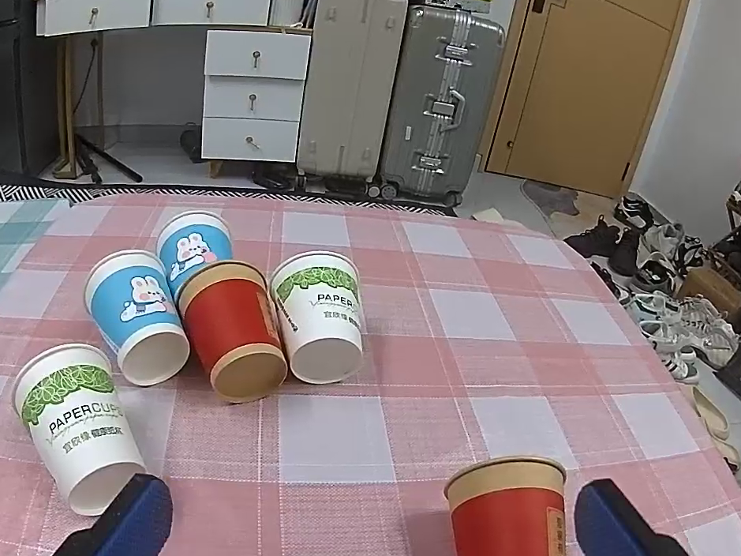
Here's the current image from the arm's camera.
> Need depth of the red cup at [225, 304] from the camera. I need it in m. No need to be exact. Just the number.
0.33
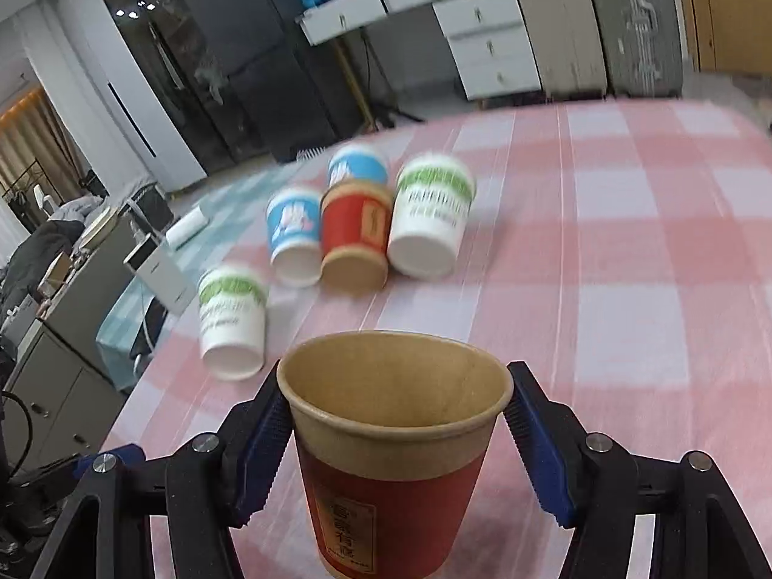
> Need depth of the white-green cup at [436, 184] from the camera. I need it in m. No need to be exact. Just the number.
0.29
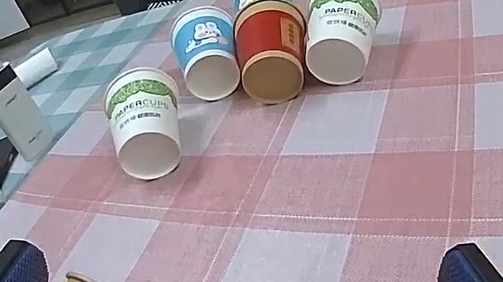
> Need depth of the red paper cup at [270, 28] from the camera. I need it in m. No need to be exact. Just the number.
0.43
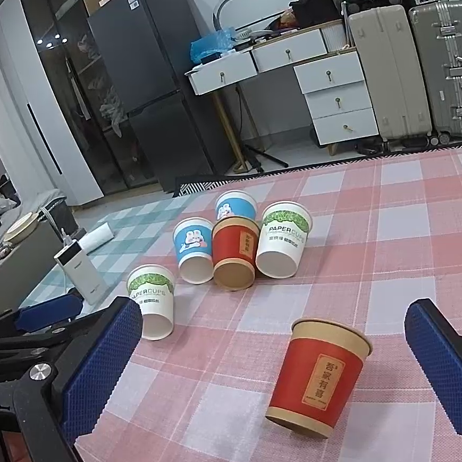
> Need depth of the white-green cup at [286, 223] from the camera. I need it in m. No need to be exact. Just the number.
0.42
